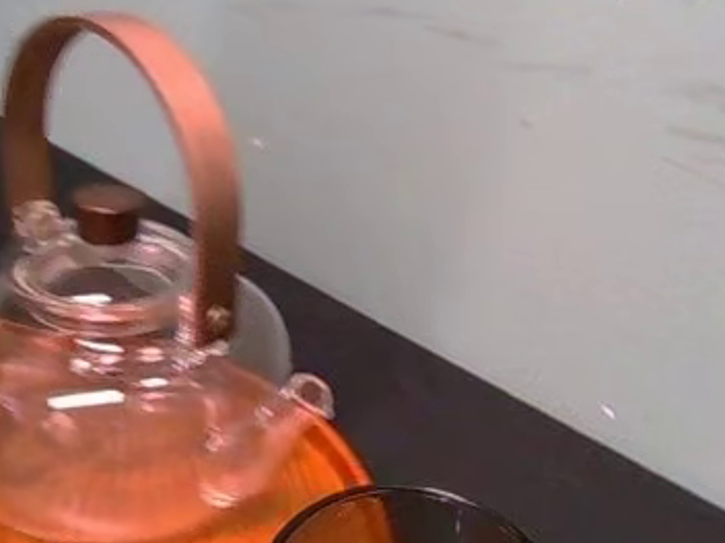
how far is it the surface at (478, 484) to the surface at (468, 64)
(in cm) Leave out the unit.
22.1
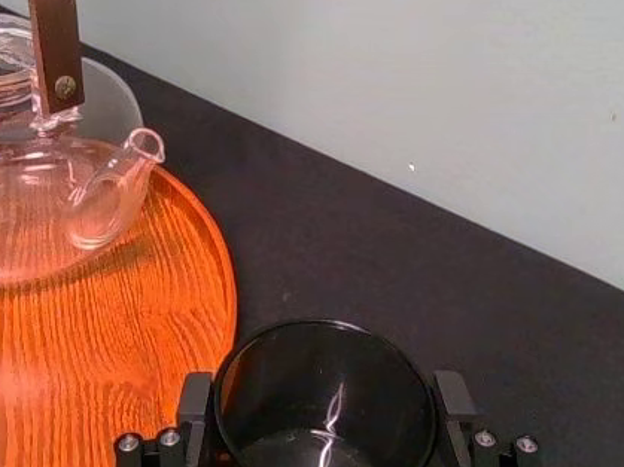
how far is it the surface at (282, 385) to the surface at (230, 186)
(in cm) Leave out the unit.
20.1
